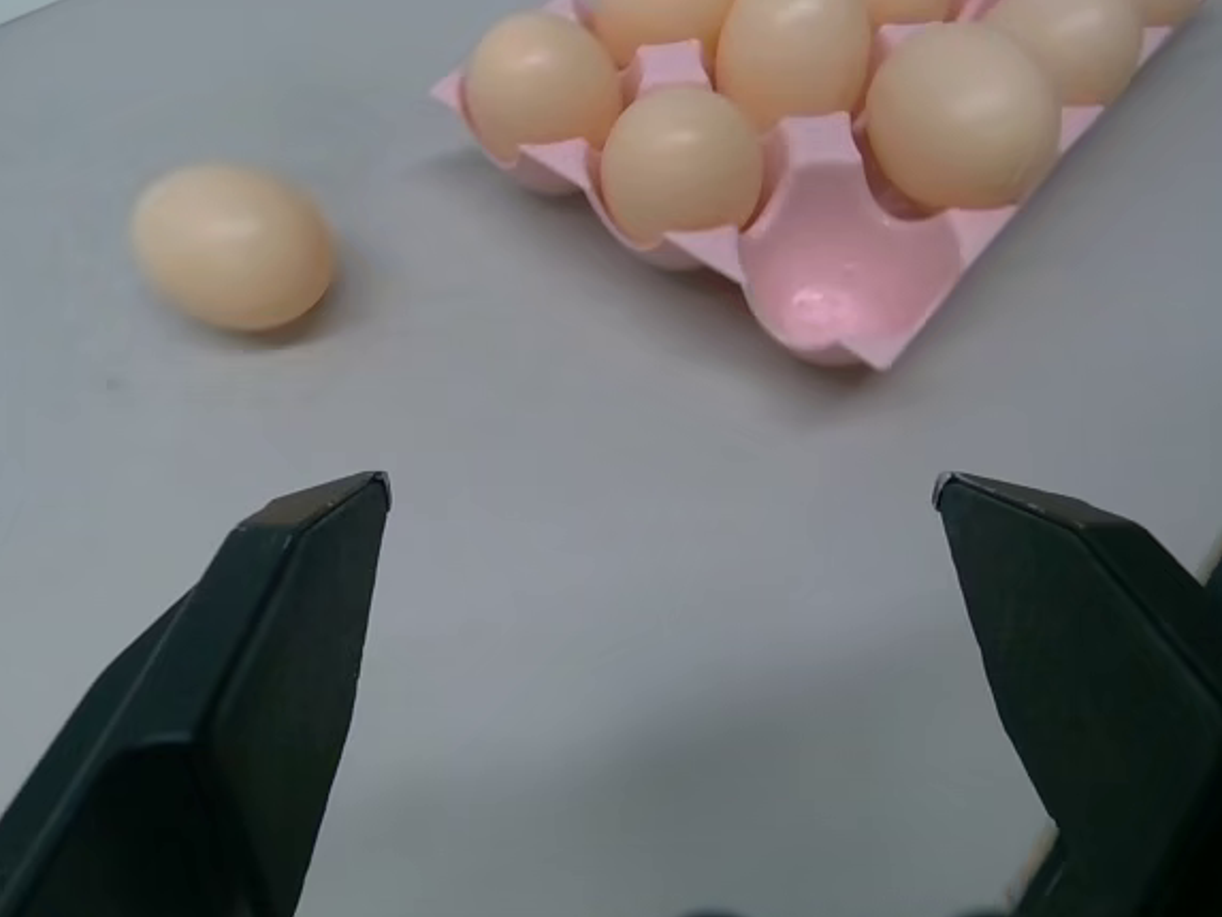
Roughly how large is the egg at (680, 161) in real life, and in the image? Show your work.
True span: about 3.7 cm
Edge pixels: (600, 178), (759, 145)
Apparent span = sqrt((759 - 600)^2 + (178 - 145)^2) = 162 px
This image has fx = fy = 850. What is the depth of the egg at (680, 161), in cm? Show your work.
Distance = focal length * true span / apparent span = 850 * 3.7 / 162 = 19.4 cm
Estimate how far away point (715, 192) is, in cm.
18.7
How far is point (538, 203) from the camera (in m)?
0.231
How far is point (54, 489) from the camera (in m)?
0.181
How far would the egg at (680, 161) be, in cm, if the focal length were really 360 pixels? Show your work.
Distance = focal length * true span / apparent span = 360 * 3.7 / 162 = 8.2 cm
